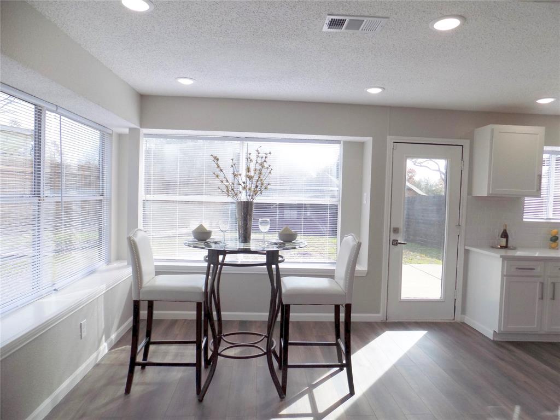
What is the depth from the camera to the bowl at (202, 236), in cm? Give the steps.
Edge pixels: (192, 234), (211, 235)
Physical size across the line of sight ≈ 14.5 cm
Apparent size = √((211 − 192)² + (235 − 234)²) = 19 px
Focal length ≈ 370 px
Depth = focal length × physical size ÷ apparent size = 370 × 14.5 ÷ 19 = 282.4 cm
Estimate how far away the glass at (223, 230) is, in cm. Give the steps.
Edge pixels: (223, 220), (223, 243)
Physical size across the line of sight ≈ 15.8 cm
Apparent size = 243 − 220 = 23 px
Depth = focal length × physical size ÷ apparent size = 370 × 15.8 ÷ 23 = 254.2 cm
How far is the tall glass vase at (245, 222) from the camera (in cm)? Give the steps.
Edge pixels: (244, 201), (244, 243)
Physical size across the line of sight ≈ 30.7 cm
Apparent size = 243 − 201 = 42 px
Depth = focal length × physical size ÷ apparent size = 370 × 30.7 ÷ 42 = 270.5 cm
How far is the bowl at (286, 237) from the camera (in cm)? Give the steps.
Edge pixels: (278, 237), (297, 237)
Physical size across the line of sight ≈ 14.0 cm
Apparent size = 297 − 278 = 19 px
Depth = focal length × physical size ÷ apparent size = 370 × 14.0 ÷ 19 = 272.6 cm
